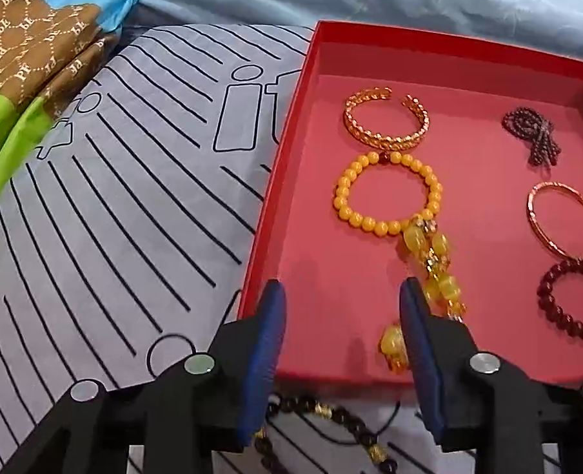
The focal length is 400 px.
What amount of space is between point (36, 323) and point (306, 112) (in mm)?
214

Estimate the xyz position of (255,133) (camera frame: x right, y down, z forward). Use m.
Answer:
(-0.026, -0.071, 0.267)

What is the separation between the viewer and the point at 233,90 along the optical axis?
296 mm

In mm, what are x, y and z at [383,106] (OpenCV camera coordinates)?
(66, -94, 272)

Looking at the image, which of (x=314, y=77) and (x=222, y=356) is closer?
(x=222, y=356)

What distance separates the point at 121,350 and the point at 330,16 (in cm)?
38.5

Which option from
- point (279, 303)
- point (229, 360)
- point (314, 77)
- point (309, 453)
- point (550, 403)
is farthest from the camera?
point (314, 77)

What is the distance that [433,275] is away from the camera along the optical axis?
18.7 cm

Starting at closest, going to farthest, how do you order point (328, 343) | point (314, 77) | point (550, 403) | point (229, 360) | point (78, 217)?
point (550, 403) < point (229, 360) < point (328, 343) < point (78, 217) < point (314, 77)

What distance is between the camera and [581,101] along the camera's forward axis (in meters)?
0.257

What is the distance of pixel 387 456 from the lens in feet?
0.503

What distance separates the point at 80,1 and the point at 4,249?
28.4cm

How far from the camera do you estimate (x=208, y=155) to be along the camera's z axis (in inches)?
10.15

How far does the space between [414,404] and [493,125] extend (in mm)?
207

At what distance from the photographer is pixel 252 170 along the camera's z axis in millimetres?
248

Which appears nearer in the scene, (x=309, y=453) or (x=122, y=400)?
(x=122, y=400)

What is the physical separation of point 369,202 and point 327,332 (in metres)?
0.082

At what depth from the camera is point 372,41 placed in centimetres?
26.2

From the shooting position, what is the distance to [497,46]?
0.240m

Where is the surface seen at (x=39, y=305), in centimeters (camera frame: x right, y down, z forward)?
(-15.2, 4.5, 20.1)

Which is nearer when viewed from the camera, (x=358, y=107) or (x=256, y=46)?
(x=358, y=107)

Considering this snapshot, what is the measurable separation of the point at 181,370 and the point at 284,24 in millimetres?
413

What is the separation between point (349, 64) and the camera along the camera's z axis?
0.926ft
